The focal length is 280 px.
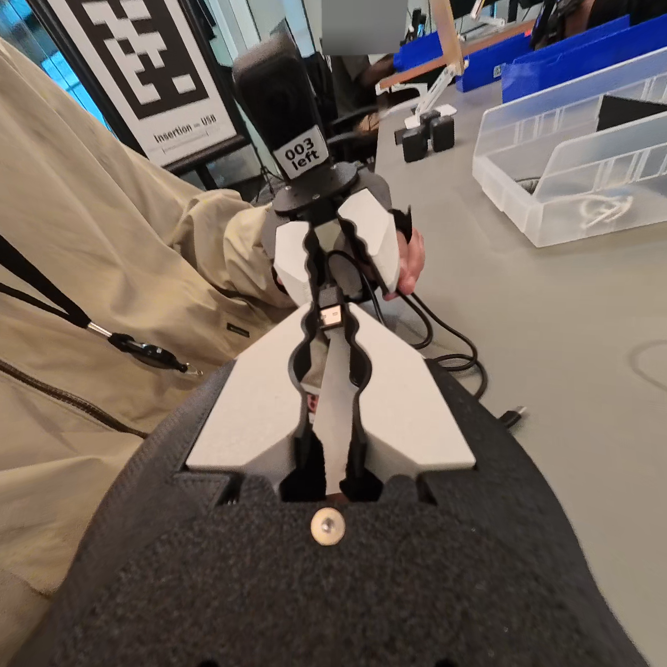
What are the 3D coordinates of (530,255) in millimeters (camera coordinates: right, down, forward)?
(210, -83, 298)

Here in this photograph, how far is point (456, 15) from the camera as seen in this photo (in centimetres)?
260.5

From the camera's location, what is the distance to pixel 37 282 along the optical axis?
0.206 metres

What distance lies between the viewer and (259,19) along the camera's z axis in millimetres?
3782

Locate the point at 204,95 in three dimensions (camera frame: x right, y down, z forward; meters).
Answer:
(-0.245, -0.452, 0.532)

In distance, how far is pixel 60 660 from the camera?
0.121 feet

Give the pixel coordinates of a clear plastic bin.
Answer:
[577, 173]

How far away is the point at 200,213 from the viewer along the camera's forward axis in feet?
1.084

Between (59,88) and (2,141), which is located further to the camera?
(59,88)

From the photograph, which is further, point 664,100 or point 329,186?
point 664,100

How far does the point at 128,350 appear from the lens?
9.21 inches

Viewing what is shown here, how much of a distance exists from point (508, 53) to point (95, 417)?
1689 mm

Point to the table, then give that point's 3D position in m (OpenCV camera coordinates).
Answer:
(541, 324), at (0.173, -0.007, 0.232)

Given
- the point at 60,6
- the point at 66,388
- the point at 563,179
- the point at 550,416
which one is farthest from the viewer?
the point at 60,6

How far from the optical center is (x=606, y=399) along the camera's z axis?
0.177m

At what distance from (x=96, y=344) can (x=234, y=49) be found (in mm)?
5432

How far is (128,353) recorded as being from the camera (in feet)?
0.809

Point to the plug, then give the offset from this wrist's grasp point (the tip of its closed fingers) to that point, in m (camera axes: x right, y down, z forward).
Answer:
(330, 315), offset (-0.001, 0.006, -0.010)

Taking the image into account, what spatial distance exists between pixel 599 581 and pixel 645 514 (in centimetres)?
4.1

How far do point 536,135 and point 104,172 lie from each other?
0.534 m
